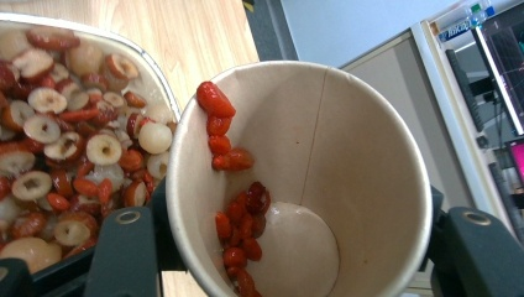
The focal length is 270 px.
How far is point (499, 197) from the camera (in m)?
1.16
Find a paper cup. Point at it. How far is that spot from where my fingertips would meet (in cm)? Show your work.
Where the fingertips would meet: pixel (282, 164), depth ≈ 11.2 cm
Paper cup: pixel (297, 180), depth ≈ 14.9 cm
Ahead = object depth - fingertip depth = 14.9 - 11.2 = 3.7 cm
Right of the fingertips ≈ 1.1 cm
Down from the fingertips ≈ 1.1 cm
Straight-line distance = √(ahead² + right² + down²) = √(3.7² + 1.1² + 1.1²) = 4.0 cm
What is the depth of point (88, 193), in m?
0.14
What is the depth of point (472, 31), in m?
1.31
